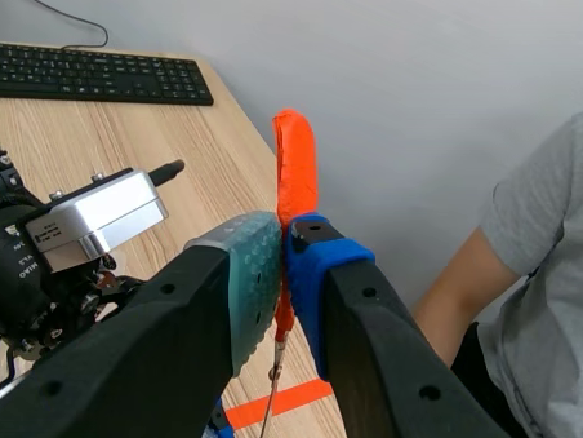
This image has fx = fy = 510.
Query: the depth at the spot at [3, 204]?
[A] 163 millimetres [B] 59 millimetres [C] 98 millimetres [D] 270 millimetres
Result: [D]
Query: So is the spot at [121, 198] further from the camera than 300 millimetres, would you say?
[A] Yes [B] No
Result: [B]
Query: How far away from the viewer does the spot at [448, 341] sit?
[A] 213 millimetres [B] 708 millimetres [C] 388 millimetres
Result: [B]
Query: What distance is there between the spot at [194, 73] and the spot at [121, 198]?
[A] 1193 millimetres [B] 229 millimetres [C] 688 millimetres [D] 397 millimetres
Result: [C]
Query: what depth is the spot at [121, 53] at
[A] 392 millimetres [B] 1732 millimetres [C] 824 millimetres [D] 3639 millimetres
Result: [C]
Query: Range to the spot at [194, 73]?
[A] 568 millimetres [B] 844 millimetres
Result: [B]
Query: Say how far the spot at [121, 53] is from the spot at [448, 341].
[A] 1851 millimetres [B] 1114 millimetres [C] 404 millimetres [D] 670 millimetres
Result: [D]
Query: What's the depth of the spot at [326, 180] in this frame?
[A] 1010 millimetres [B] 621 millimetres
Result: [A]
